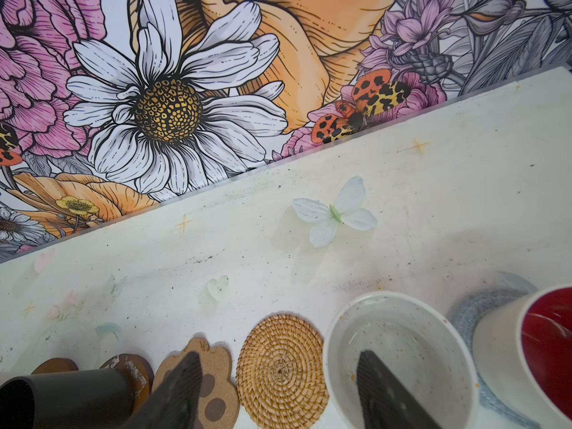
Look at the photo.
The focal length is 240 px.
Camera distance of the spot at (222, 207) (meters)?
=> Approximately 0.397m.
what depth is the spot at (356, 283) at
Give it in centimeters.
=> Looks like 28.0cm.
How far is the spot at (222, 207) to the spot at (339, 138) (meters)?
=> Just about 0.226m.
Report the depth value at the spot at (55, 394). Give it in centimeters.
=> Estimated at 20.3cm.
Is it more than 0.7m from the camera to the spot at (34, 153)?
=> No.
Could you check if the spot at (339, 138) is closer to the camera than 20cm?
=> No.
